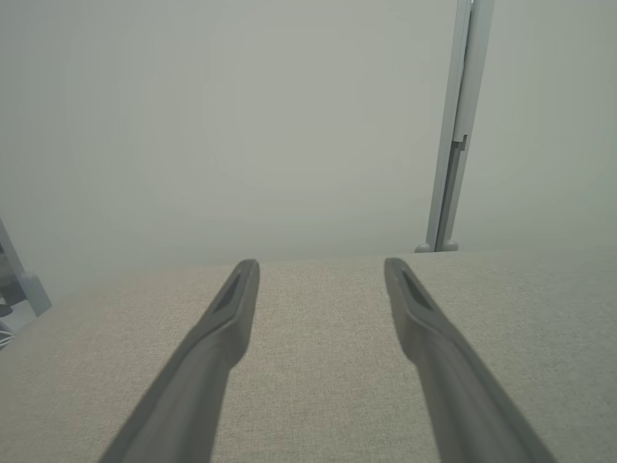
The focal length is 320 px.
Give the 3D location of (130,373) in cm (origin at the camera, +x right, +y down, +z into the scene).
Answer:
(-16.6, 13.3, 29.3)

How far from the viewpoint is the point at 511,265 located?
438 millimetres

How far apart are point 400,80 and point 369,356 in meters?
0.586

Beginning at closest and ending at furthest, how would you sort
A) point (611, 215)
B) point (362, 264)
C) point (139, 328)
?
point (139, 328)
point (362, 264)
point (611, 215)

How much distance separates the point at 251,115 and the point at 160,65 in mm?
190

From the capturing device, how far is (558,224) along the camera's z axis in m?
0.799

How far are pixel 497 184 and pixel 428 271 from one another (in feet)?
1.548

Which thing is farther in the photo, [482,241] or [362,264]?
[482,241]

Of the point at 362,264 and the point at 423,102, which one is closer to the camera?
the point at 362,264

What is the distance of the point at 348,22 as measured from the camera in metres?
0.614

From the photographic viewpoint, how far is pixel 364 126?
689mm

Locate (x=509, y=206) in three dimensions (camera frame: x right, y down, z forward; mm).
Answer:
(519, -66, 778)

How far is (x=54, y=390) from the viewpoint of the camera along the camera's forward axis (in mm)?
284

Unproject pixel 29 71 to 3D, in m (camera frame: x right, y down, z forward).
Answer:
(-0.530, -0.305, 0.611)

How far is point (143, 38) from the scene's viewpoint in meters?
0.607

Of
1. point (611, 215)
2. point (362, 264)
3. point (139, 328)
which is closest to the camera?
point (139, 328)

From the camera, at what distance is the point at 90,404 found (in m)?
0.266

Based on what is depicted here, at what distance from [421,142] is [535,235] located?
43.4 centimetres

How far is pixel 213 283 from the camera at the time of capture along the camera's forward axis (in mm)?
440

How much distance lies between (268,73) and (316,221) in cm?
33.2

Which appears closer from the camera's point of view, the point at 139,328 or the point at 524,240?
the point at 139,328

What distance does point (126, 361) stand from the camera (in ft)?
1.016

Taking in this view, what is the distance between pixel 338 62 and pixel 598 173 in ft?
2.347
